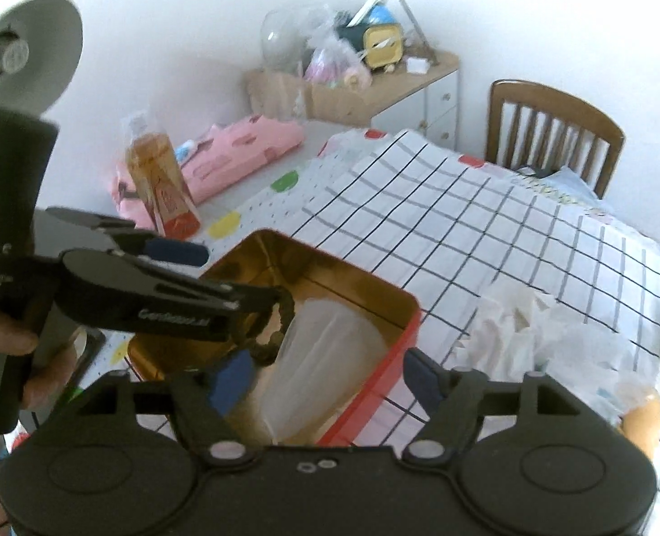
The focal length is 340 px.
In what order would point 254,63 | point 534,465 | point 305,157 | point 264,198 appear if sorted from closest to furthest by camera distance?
point 534,465 < point 264,198 < point 305,157 < point 254,63

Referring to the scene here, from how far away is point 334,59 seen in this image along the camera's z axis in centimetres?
65.5

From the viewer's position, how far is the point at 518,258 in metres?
0.34

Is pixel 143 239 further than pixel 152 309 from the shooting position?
Yes

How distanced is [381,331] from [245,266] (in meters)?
0.15

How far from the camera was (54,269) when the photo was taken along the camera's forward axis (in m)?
0.10

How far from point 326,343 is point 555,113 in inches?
38.74

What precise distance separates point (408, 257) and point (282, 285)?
14.2 centimetres

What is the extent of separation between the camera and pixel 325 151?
54.5 cm

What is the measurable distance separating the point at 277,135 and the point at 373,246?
0.32 m

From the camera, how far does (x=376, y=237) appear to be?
39.5 centimetres

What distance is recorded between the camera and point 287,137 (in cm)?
55.9

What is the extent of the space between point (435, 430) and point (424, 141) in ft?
1.69

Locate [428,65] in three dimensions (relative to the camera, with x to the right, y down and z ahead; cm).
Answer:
(28.9, -59.5, 82.6)

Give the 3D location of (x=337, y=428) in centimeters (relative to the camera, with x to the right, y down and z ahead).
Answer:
(0.4, 10.0, 19.2)

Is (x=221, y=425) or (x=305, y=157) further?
(x=305, y=157)

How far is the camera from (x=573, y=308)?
0.947ft

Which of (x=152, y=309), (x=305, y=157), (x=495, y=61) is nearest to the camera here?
(x=152, y=309)

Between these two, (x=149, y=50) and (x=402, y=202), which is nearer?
(x=402, y=202)

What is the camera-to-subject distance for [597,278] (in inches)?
12.04

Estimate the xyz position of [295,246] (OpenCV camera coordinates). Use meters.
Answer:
(-0.033, -0.020, 0.315)

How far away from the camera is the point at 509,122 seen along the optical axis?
0.92 m

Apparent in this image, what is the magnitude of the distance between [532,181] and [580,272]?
0.643ft
